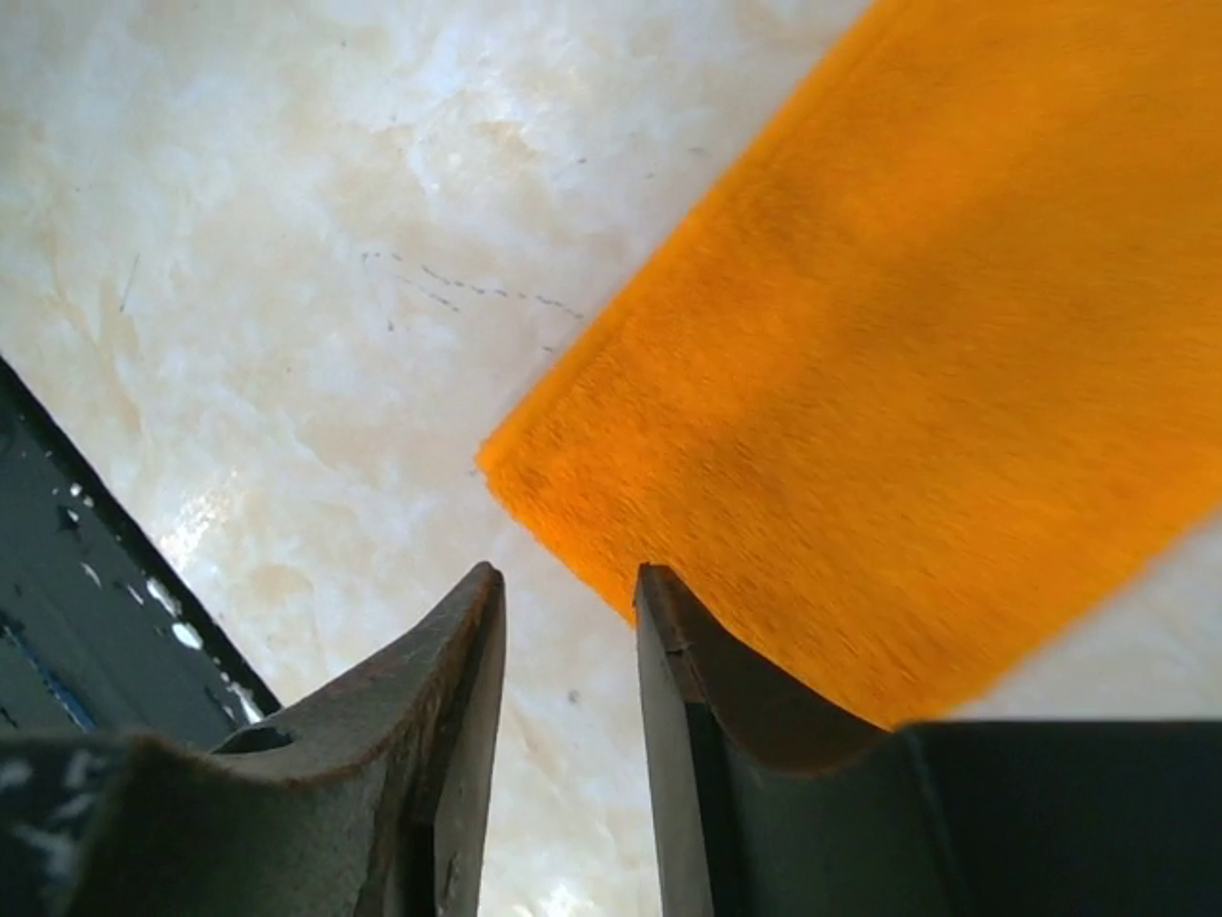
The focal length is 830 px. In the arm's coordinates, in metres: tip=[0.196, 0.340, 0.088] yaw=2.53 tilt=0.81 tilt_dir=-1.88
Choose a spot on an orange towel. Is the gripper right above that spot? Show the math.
Orange towel: pixel (1014, 304)
Spot straight below the gripper: (656, 516)
Offset right in the image: about 0.080 m
Offset up in the image: about 0.053 m
Image right, in the arm's axes = (cos(yaw), sin(yaw)) = (cos(2.53), sin(2.53)) = (-0.819, 0.574)
Image up, in the arm's axes = (-sin(yaw), cos(yaw)) = (-0.574, -0.819)
Move = offset right * image right + offset up * image up = 0.080 * (-0.819, 0.574) + 0.053 * (-0.574, -0.819) = (-0.096, 0.003) m
New position = tip + move = (0.196, 0.340) + (-0.096, 0.003) = (0.100, 0.343) m
Length of the move = sqrt((-0.096)^2 + 0.003^2) = 0.096 m
Lined up (within 0.02 m)? 0.096 >= 0.02, so no
